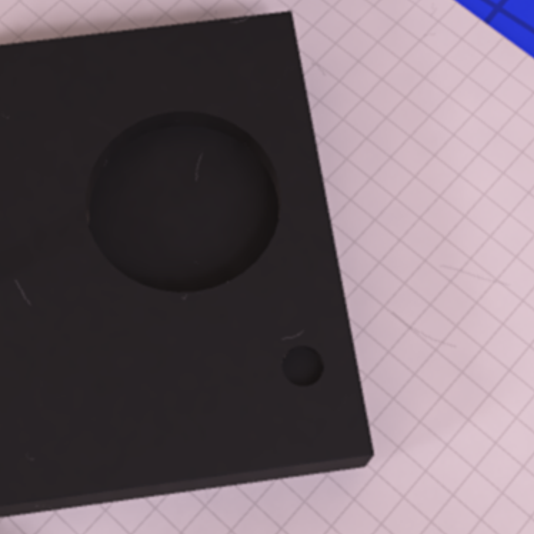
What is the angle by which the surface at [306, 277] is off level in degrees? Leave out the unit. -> 0
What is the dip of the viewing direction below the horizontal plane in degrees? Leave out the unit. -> 71
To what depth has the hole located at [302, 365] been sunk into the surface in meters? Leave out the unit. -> 0.003
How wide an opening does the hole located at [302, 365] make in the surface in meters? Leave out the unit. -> 0.010
